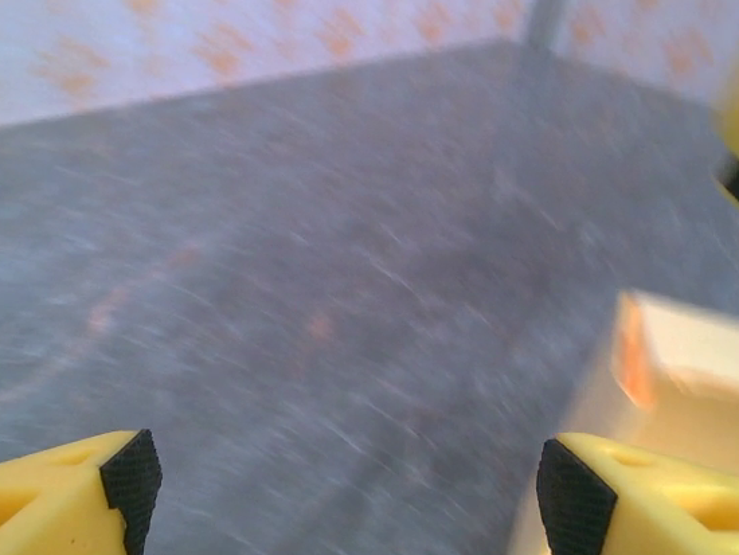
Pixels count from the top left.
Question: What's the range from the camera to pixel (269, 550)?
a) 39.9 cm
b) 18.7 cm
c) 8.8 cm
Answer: b

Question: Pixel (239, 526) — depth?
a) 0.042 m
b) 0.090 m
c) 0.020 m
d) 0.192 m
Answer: d

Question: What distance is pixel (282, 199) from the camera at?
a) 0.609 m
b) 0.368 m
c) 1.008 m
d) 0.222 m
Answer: b

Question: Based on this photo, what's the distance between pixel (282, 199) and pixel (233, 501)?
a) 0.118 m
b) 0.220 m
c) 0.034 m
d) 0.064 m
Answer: b

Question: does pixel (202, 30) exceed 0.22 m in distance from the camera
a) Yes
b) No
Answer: a

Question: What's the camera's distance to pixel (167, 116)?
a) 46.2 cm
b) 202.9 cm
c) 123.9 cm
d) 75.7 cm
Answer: a

